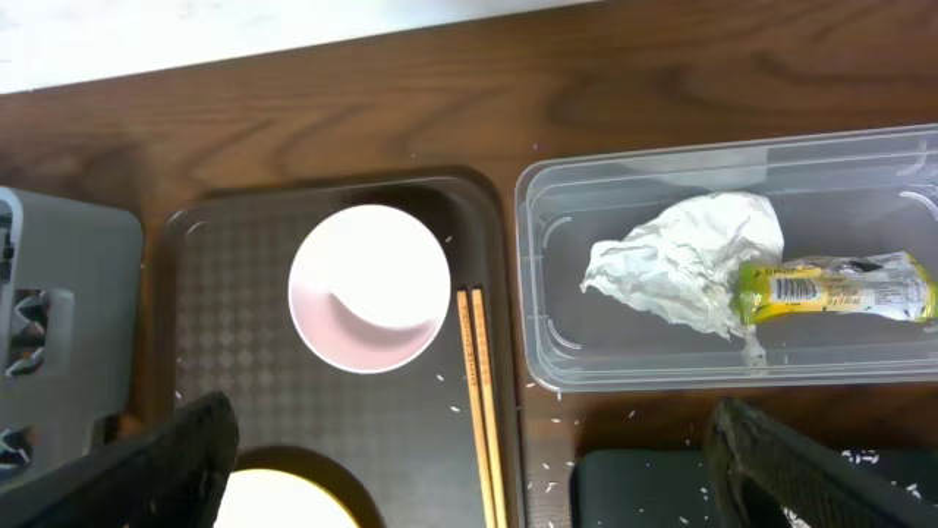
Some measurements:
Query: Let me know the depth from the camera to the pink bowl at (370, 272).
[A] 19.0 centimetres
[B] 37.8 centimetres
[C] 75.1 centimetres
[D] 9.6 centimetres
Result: [B]
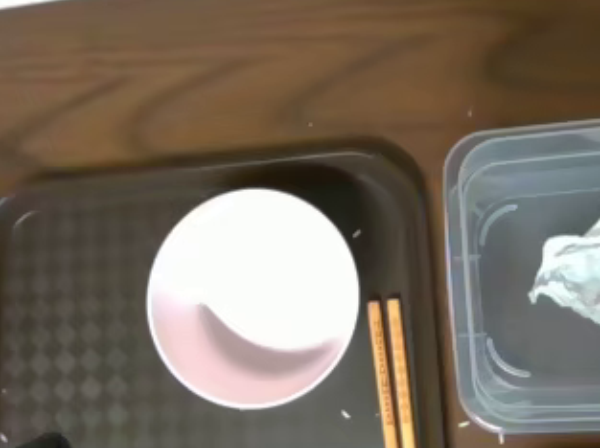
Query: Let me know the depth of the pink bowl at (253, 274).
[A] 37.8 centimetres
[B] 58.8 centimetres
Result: [A]
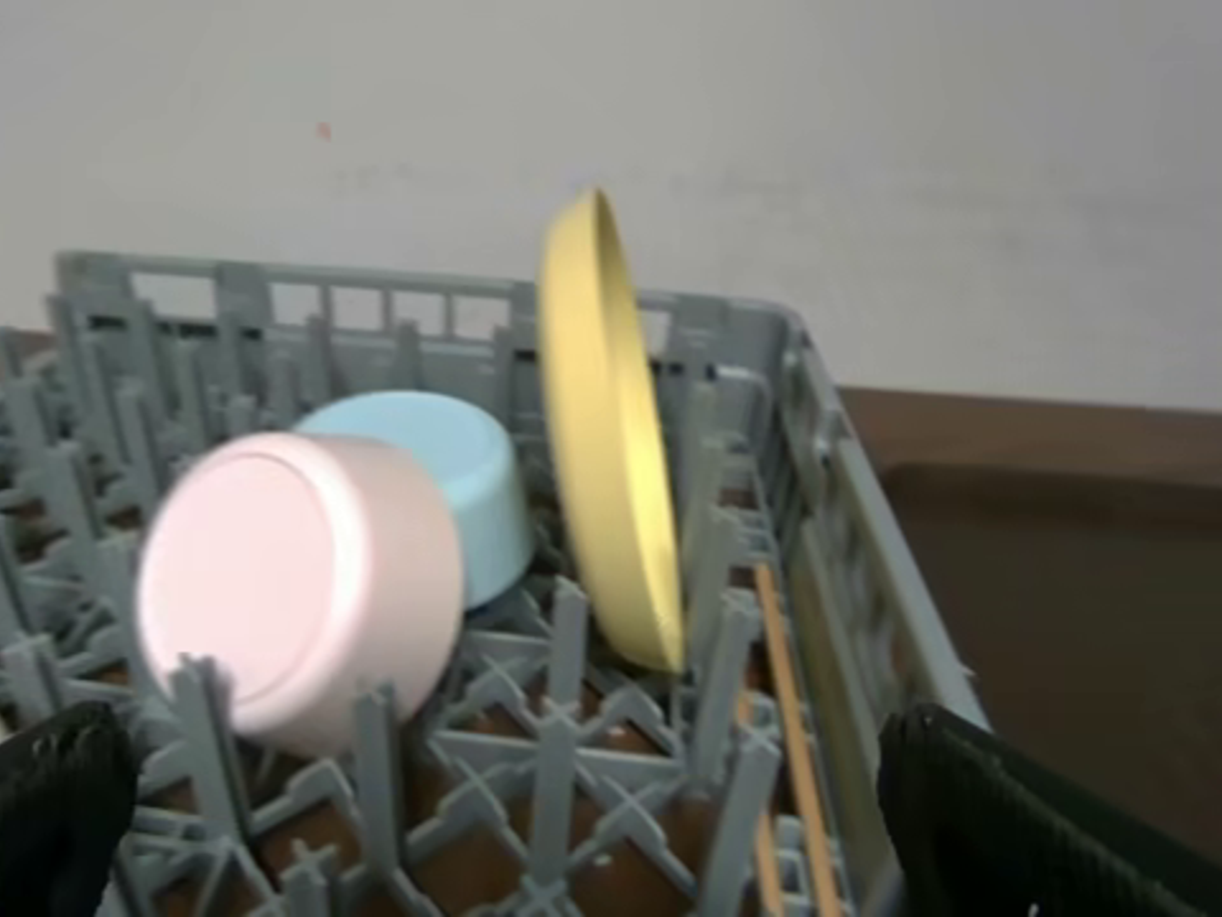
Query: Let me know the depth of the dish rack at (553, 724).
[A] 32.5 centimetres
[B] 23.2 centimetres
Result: [B]
